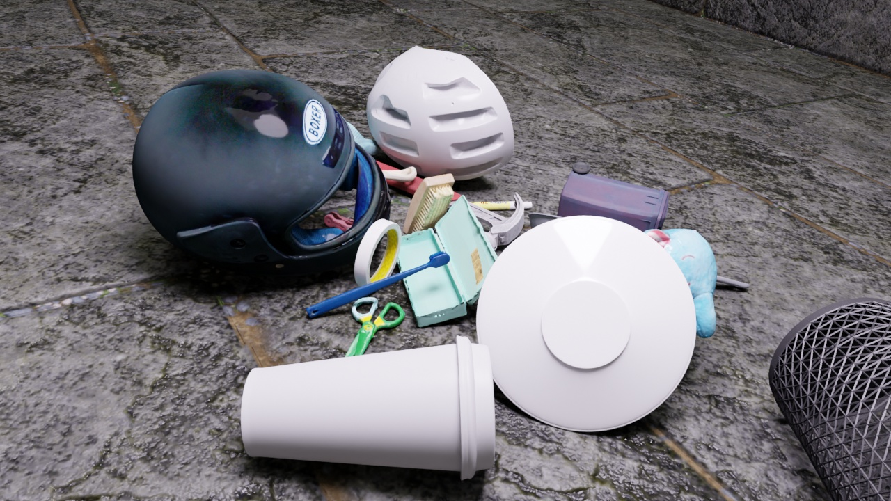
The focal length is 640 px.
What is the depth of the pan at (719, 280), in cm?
90.3
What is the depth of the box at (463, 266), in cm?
85.7
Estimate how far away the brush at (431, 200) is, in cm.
94.6
